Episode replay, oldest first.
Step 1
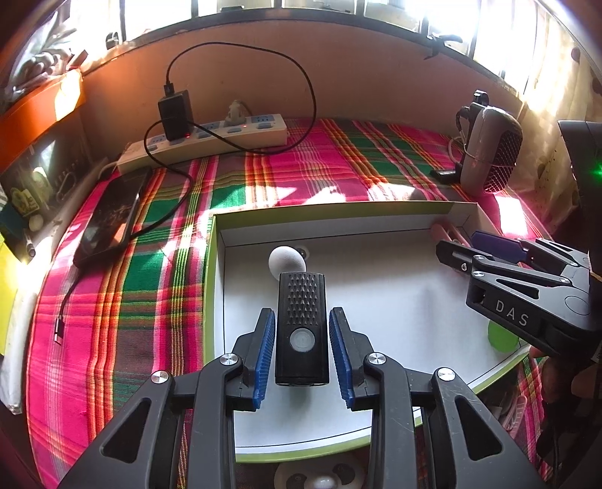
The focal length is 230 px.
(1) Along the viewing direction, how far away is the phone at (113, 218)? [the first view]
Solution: I'd say 18 cm.
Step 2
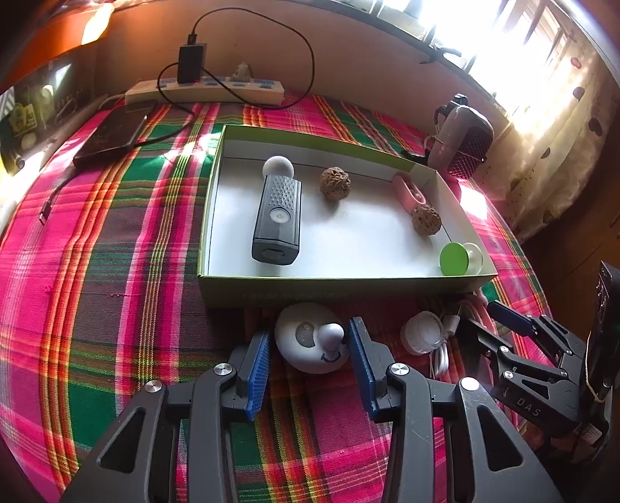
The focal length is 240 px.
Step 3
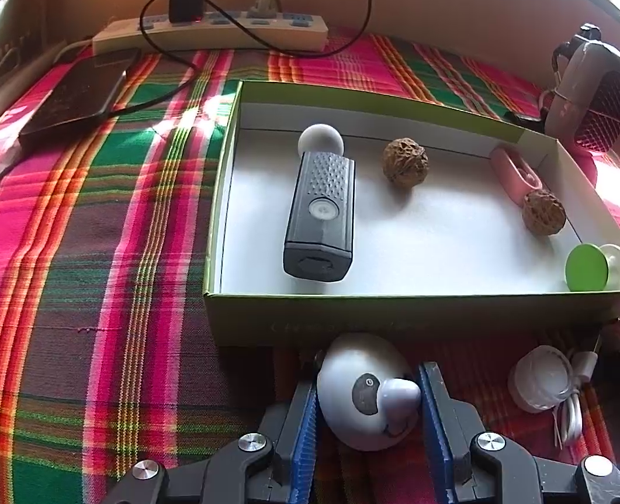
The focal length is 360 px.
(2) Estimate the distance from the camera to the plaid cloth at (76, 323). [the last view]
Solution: 13 cm or so.
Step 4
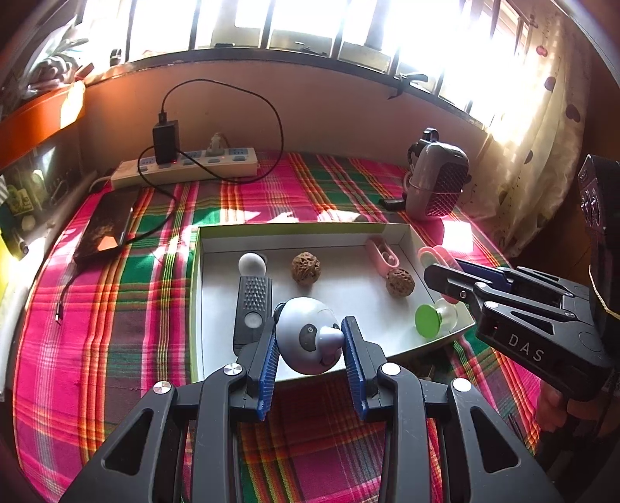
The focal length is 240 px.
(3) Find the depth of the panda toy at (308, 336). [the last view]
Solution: It's roughly 10 cm from the lens.
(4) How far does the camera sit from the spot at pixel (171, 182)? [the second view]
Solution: Estimated at 16 cm.
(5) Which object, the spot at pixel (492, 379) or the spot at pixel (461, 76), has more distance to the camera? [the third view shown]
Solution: The spot at pixel (461, 76) is farther.
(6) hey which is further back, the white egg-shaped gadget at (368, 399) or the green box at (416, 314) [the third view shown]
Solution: The green box is more distant.
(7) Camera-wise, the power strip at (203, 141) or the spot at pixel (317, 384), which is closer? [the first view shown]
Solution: The closer one is the spot at pixel (317, 384).
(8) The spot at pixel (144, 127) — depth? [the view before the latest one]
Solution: Roughly 22 cm from the viewpoint.
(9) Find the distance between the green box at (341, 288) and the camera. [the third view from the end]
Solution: Roughly 12 cm.
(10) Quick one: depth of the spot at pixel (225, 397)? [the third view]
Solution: I'd say 12 cm.
